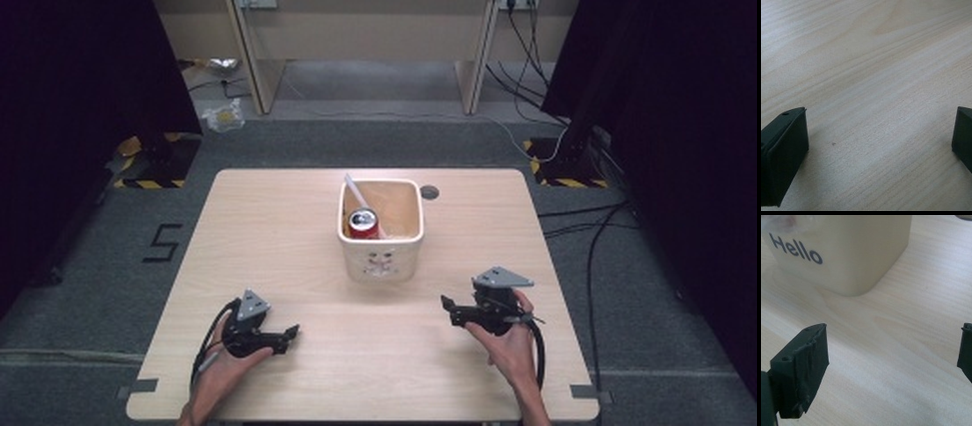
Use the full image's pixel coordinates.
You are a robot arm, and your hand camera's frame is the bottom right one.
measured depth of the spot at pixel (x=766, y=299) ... 22.3 cm
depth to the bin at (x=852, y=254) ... 17.2 cm
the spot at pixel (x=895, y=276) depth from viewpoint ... 22.8 cm
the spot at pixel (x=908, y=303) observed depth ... 20.1 cm
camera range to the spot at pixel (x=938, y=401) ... 14.3 cm
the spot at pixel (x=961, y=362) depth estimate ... 9.0 cm
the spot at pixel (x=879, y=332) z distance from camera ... 18.4 cm
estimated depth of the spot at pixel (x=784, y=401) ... 6.9 cm
